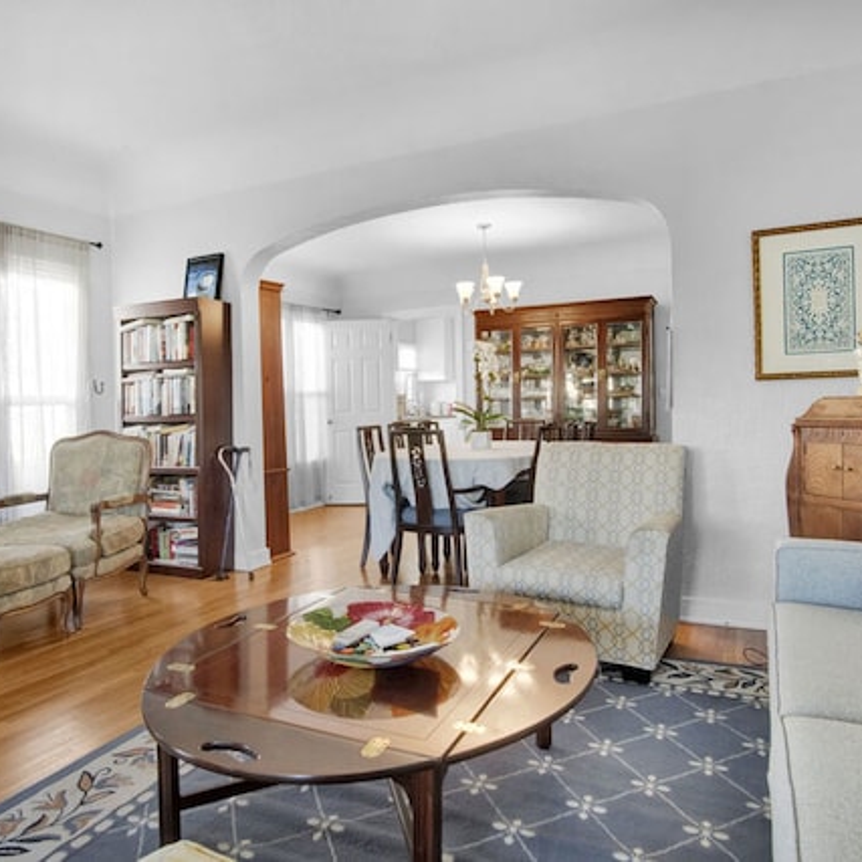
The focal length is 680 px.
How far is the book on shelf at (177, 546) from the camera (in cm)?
447.3
